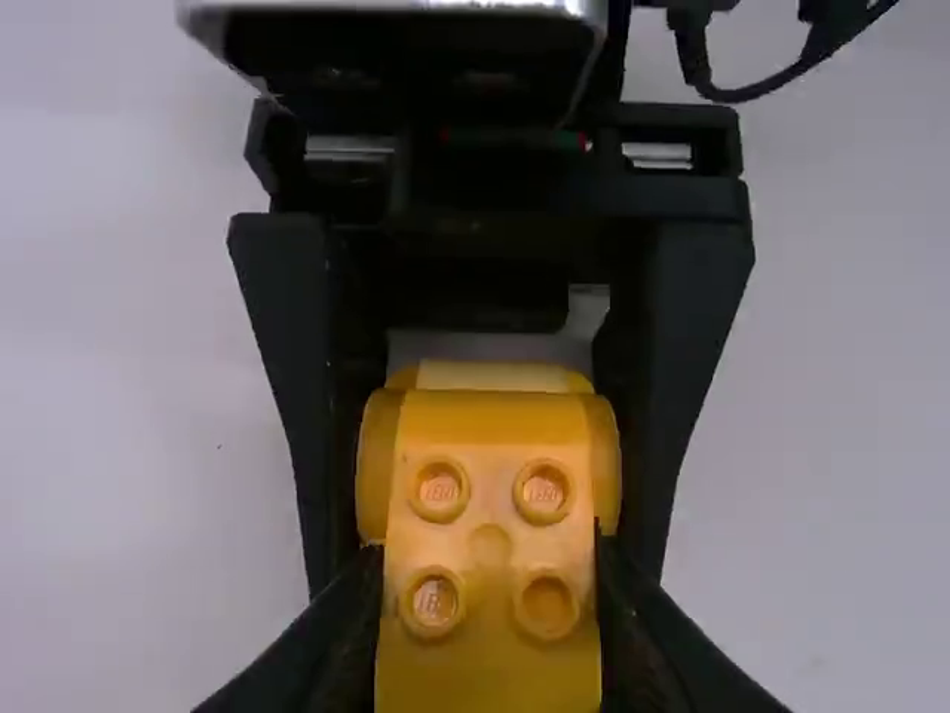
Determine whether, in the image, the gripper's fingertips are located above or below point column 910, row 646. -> above
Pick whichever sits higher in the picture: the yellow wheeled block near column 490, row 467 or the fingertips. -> the yellow wheeled block near column 490, row 467
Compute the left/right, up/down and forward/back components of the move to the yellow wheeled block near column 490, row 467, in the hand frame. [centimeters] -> 0.0 cm to the left, 1.6 cm up and 0.7 cm forward
